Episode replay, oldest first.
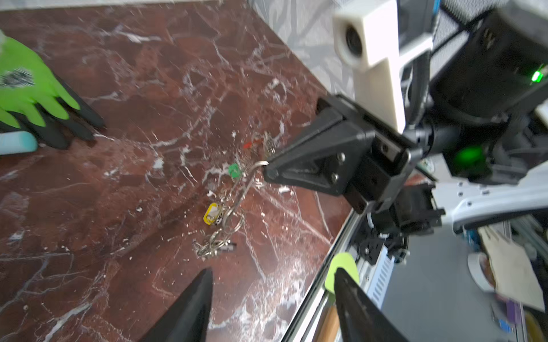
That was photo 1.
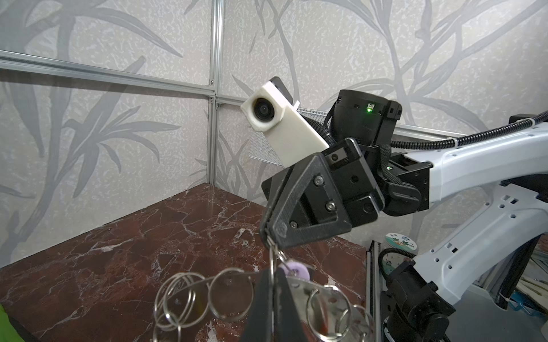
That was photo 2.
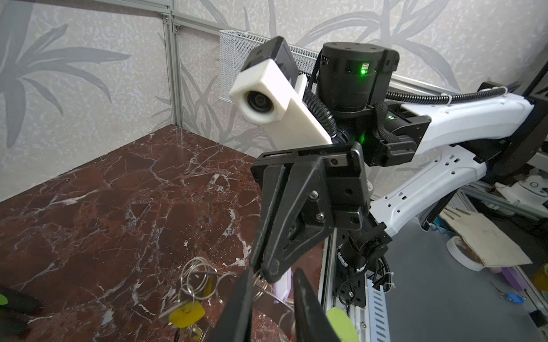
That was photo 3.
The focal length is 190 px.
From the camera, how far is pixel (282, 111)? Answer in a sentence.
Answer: Pixel (282, 111) appears at a camera distance of 5.2 inches.
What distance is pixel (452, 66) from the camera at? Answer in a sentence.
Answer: The distance from the camera to pixel (452, 66) is 19.5 inches.
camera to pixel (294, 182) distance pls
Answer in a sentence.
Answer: Relative to the camera, pixel (294, 182) sits at a depth of 5.7 inches.
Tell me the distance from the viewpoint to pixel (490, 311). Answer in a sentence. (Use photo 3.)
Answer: Measured from the camera, pixel (490, 311) is 18.3 inches away.
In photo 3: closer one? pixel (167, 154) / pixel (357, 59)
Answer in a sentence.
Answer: Between pixel (357, 59) and pixel (167, 154), the nearer to the camera turns out to be pixel (357, 59).
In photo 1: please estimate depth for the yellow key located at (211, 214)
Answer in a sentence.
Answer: The estimated depth of the yellow key located at (211, 214) from the camera is 13.1 inches.
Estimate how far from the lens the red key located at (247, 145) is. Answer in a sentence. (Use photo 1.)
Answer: Seen from the camera, the red key located at (247, 145) lies at a depth of 16.9 inches.
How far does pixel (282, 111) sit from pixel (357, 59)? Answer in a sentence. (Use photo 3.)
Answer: As the crow flies, pixel (357, 59) to pixel (282, 111) is 3.8 inches.
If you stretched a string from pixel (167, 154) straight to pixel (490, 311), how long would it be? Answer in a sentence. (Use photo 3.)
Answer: The distance from pixel (167, 154) to pixel (490, 311) is 38.7 inches.
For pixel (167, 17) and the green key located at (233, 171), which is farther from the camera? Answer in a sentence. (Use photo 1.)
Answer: Of the two, pixel (167, 17) and the green key located at (233, 171), the farther is pixel (167, 17).
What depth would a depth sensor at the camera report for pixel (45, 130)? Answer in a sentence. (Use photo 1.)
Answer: The distance from the camera to pixel (45, 130) comes out to 10.6 inches.
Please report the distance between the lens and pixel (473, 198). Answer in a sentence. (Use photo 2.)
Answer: From the lens, pixel (473, 198) is about 21.0 inches away.
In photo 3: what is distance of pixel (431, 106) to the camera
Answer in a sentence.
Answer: In camera coordinates, pixel (431, 106) has a depth of 10.3 inches.
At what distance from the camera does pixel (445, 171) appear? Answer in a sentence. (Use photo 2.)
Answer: Pixel (445, 171) lies at roughly 9.3 inches from the camera.
